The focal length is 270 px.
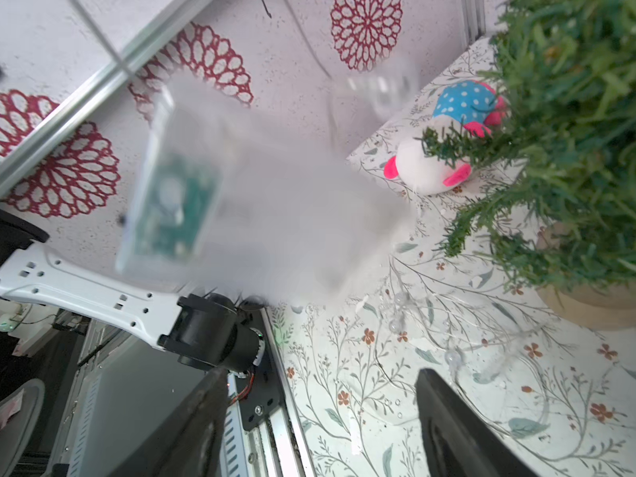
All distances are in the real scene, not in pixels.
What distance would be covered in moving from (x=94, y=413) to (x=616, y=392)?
0.875 m

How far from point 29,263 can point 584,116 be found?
1.624ft

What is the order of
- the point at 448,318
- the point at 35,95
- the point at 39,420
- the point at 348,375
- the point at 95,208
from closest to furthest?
the point at 448,318 → the point at 348,375 → the point at 35,95 → the point at 95,208 → the point at 39,420

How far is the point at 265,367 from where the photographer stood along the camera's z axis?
0.416m

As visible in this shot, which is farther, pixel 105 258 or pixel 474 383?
pixel 105 258

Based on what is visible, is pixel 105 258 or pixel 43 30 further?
pixel 105 258

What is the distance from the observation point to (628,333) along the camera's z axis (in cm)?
24.0

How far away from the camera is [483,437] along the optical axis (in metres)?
0.064

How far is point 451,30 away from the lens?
0.629 meters

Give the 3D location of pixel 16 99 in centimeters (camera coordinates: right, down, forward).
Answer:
(-46.5, -20.0, 41.5)

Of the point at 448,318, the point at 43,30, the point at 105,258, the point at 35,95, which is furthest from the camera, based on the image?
the point at 105,258

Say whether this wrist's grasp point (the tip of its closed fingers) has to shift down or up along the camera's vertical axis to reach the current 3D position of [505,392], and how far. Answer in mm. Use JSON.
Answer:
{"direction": "down", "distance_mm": 93}

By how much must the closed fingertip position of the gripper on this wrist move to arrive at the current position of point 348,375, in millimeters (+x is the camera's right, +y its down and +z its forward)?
(38, 118, 257)

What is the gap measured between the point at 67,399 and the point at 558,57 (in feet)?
3.450

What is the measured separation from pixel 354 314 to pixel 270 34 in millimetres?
495

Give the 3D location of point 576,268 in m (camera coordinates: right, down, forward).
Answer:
(0.122, 0.013, 0.124)

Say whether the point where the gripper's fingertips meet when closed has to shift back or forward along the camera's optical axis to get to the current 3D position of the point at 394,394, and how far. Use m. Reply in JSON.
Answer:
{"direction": "forward", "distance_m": 0.217}

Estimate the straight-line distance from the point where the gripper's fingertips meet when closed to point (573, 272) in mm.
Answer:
129

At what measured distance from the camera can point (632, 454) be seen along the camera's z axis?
20.6 cm

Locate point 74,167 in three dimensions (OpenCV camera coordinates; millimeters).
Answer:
(-440, -120, 486)

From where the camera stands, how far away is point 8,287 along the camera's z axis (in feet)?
0.998

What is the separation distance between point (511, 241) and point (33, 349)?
143.1cm

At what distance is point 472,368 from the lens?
28.7cm

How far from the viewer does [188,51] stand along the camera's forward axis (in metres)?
0.463

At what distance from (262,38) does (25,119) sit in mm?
408

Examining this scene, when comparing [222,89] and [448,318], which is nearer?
[448,318]

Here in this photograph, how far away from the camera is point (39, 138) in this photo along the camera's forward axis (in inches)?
16.71
